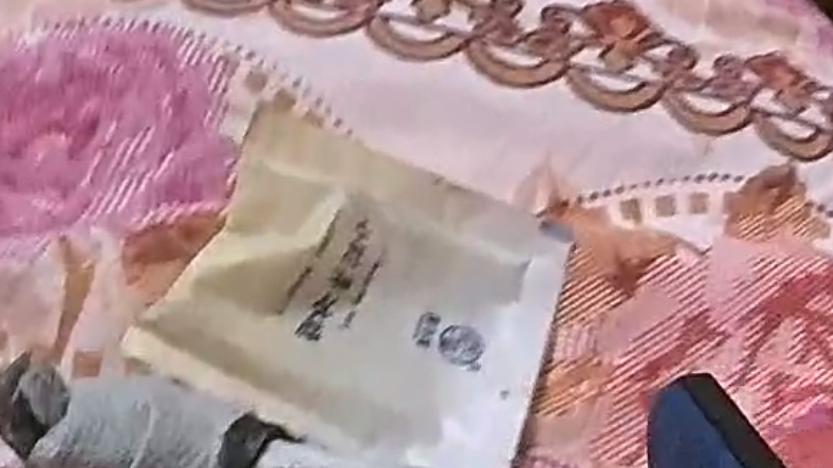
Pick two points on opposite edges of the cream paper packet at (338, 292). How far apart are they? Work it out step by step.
True size: about 6.1 cm
Edges: (211, 239), (537, 375)
Size in the image = sqrt((537 - 211)^2 + (375 - 239)^2) = 353 px
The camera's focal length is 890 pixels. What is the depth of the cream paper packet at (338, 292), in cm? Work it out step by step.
Depth = focal length * true size / size in the image = 890 * 6.1 / 353 = 15.4 cm
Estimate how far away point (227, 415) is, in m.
0.118
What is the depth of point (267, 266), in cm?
14.7
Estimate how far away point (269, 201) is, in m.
0.156
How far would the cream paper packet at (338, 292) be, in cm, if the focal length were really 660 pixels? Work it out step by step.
Depth = focal length * true size / size in the image = 660 * 6.1 / 353 = 11.4 cm
